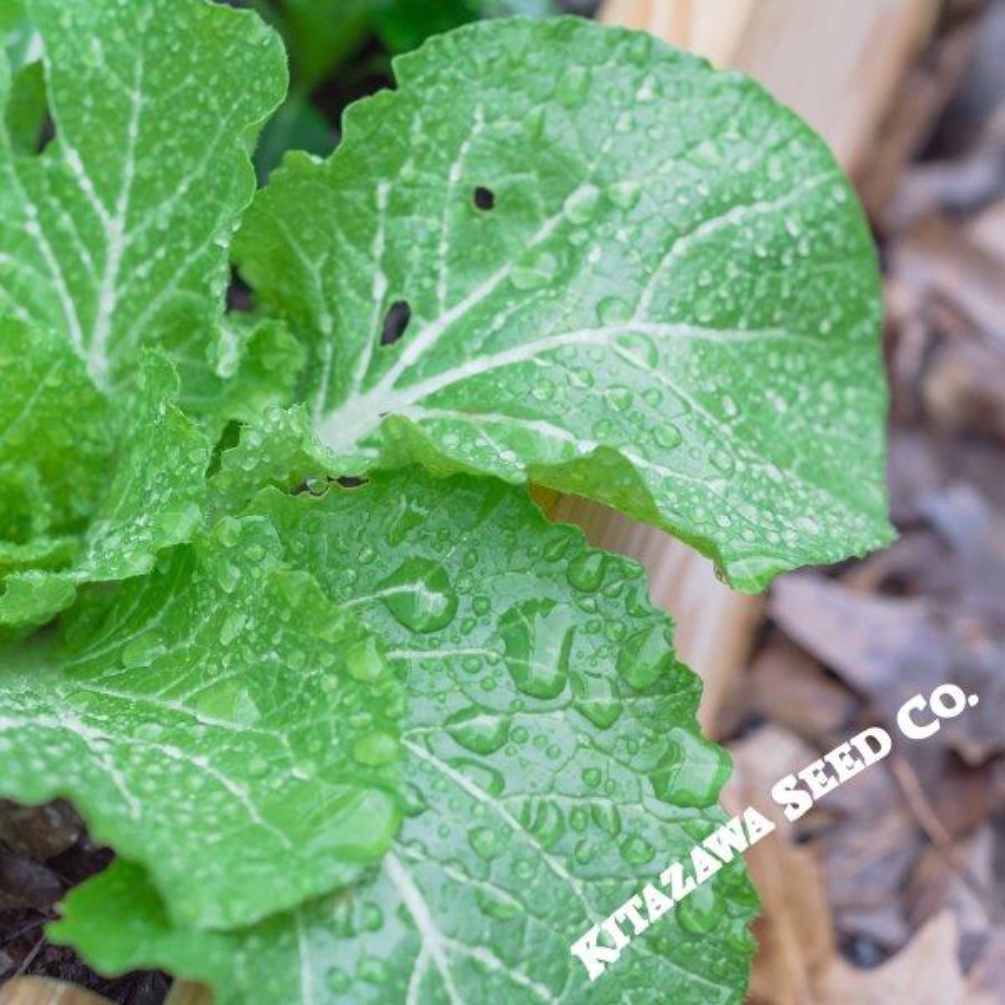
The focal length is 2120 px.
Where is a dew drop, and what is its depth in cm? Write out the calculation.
Pixel: (538, 647)
Opposite edges: (533, 600), (543, 697)
Apparent size = sqrt((543 - 533)^2 + (697 - 600)^2) = 98 px
True size: about 1.9 cm
Depth = focal length * true size / apparent size = 2120 * 1.9 / 98 = 41.1 cm
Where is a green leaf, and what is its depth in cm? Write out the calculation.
Pixel: (592, 290)
Opposite edges: (290, 159), (878, 421)
Apparent size = sqrt((878 - 290)^2 + (421 - 159)^2) = 644 px
True size: about 14.5 cm
Depth = focal length * true size / apparent size = 2120 * 14.5 / 644 = 47.7 cm
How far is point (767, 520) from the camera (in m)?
0.447
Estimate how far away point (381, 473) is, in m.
0.437
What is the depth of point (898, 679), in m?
0.648
